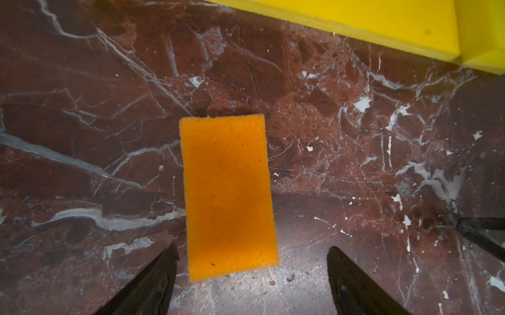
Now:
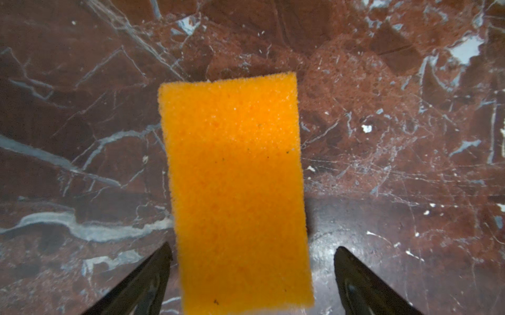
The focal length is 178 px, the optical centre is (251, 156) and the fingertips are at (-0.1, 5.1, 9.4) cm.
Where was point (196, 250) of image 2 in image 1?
[199, 226]
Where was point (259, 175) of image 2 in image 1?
[243, 175]
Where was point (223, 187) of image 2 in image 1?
[219, 183]
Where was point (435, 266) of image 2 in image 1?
[359, 240]
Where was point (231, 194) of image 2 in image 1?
[224, 188]
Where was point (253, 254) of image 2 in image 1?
[238, 228]
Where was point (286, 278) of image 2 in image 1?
[260, 244]
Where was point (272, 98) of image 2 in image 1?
[250, 128]
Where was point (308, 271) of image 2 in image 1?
[275, 239]
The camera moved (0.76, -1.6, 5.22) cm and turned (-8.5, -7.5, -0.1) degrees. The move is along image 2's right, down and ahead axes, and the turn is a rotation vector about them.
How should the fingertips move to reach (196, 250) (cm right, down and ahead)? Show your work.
In image 1: (199, 226)
Lens distortion: small
Without the rotation = (199, 226) rotated by (8.5, 7.5, 0.1) degrees = (225, 195)
Disparity in y = 195 - 250 = -55 px
Pixels from centre = 195 - 156 = 39 px
Depth = (focal length * move down - pixels from centre * move ahead) / disparity = (178 * (-1.6) - 39 * 5.22) / (-55) = (-284.8 - 203.58) / (-55) = -488.38 / (-55) = 8.9 cm
Right of the camera ~ -2.8 cm
Down from the camera ~ 4.4 cm
Offset = (right, down, depth) - fingertips = (-2.8, 4.4, 8.9) - (-0.1, 5.1, 9.4) = (-2.7, -0.7, -0.5) cm
Between the fingers? maybe
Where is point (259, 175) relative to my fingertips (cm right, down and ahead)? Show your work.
In image 1: (243, 175)
Lens distortion: small
Without the rotation = (243, 175) rotated by (8.5, 7.5, 0.1) degrees = (266, 149)
Disparity in y = 149 - 175 = -26 px
Pixels from centre = 149 - 156 = -7 px
Depth = (focal length * move down - pixels from centre * move ahead) / disparity = (178 * (-1.6) - (-7) * 5.22) / (-26) = (-284.8 - (-36.54)) / (-26) = -248.26 / (-26) = 9.5 cm
Right of the camera = (x - centre x) * depth / focal length = (259 - 251) * 9.5 / 178 = 0.4 cm
Down from the camera = (y - centre y) * depth / focal length = (175 - 156) * 9.5 / 178 = 1.0 cm
Offset = (right, down, depth) - fingertips = (0.4, 1.0, 9.5) - (-0.1, 5.1, 9.4) = (0.5, -4.1, 0.1) cm
Between the fingers? no
